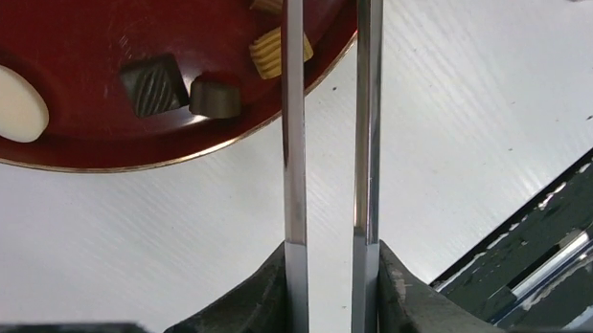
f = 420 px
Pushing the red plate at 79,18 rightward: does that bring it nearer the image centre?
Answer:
yes
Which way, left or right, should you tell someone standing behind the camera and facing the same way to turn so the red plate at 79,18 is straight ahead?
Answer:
left
